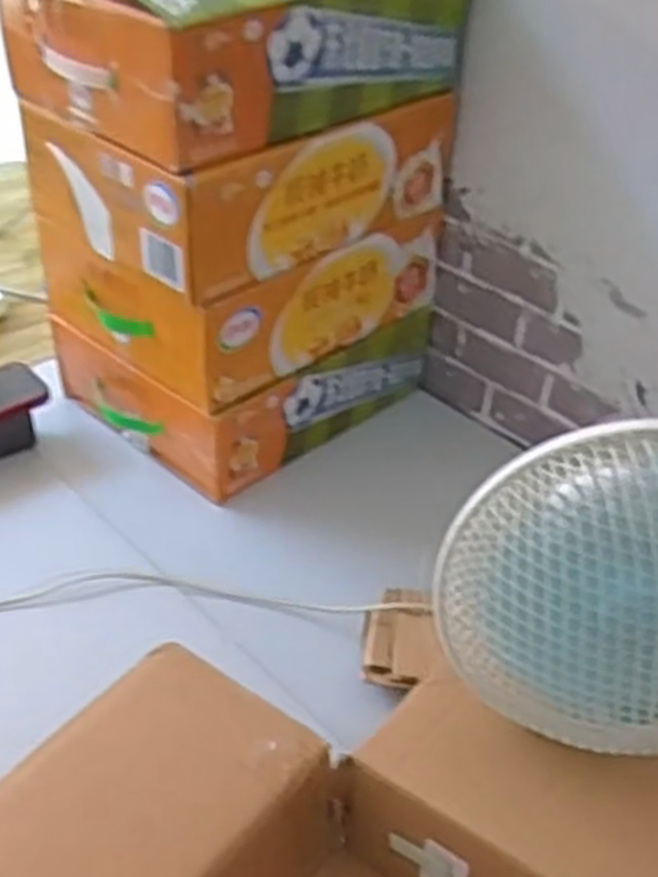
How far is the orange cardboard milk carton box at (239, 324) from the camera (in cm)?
100.8
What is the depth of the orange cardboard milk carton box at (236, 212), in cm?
93.8
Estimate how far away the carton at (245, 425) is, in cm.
108.4
